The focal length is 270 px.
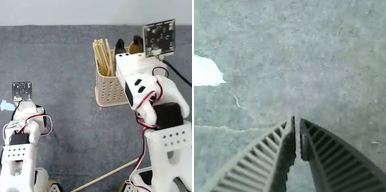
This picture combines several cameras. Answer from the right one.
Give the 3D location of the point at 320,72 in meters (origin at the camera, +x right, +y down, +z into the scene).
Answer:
(0.023, -0.017, 0.197)

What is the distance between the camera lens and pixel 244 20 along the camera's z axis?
8.61 inches

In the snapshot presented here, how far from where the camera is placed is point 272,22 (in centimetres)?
21.6

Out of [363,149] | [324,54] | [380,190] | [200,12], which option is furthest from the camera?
[200,12]

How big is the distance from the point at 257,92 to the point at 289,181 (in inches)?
2.59

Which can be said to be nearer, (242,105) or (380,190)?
(380,190)

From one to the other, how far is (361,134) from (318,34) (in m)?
0.085

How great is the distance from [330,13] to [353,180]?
0.518 feet

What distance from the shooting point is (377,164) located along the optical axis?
172 mm

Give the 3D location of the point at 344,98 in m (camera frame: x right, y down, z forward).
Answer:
(0.039, 0.002, 0.189)

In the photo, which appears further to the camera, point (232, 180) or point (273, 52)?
point (273, 52)

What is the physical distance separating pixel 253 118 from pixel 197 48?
0.241ft

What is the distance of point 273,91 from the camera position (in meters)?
0.196

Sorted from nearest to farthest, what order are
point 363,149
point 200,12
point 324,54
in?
point 363,149 < point 324,54 < point 200,12

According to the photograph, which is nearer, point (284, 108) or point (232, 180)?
point (232, 180)

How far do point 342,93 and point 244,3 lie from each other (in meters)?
0.113

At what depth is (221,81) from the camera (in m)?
0.202

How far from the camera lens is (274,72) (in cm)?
20.1

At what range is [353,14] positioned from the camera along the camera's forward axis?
0.697 feet

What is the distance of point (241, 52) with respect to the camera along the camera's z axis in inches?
8.23

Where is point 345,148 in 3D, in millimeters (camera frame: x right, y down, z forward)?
(22, 21, 106)

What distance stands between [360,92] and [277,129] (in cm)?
8.7

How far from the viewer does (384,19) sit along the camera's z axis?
8.19 inches
